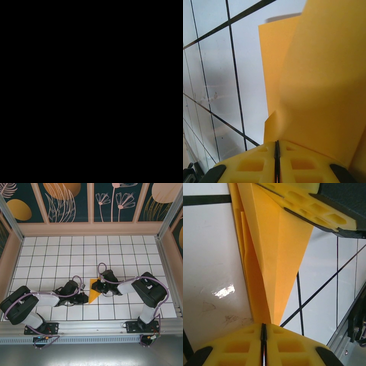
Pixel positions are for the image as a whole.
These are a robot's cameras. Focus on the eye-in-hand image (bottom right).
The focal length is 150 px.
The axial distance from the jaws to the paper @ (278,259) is thirty-five millimetres.
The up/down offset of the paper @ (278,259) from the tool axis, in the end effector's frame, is thirty-four millimetres up.
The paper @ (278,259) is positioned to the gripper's right.
